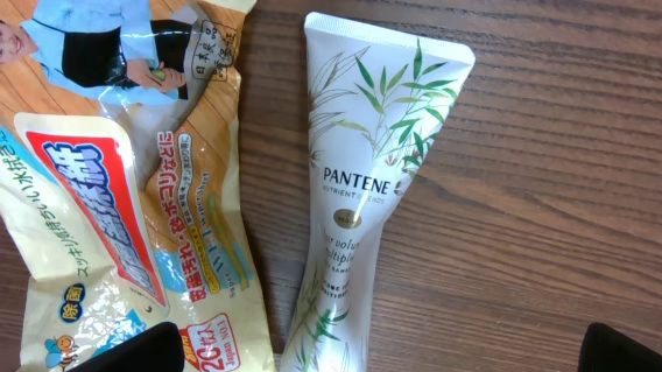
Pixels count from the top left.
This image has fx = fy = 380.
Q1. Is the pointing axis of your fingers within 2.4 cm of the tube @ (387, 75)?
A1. no

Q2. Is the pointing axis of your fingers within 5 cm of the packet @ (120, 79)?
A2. no

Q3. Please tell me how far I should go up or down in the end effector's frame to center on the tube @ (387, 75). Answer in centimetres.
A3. Up: 5.3 cm.

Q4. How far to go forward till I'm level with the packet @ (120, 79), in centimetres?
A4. Roughly 7.6 cm.

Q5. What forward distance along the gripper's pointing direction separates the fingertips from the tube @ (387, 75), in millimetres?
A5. 102 mm.

